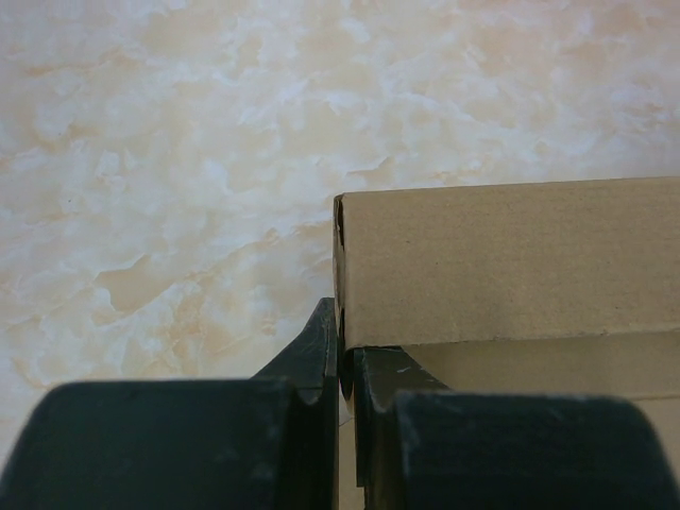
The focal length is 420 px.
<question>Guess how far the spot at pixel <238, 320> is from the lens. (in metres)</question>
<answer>0.217 metres</answer>
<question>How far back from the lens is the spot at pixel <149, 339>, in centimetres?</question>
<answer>21.5 centimetres</answer>
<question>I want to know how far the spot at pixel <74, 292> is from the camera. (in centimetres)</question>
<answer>22.3 centimetres</answer>
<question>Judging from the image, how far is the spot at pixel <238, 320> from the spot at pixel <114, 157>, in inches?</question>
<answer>5.1 inches</answer>
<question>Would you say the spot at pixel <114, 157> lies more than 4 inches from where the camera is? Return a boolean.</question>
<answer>true</answer>
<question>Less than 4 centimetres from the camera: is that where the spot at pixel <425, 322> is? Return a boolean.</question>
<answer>false</answer>
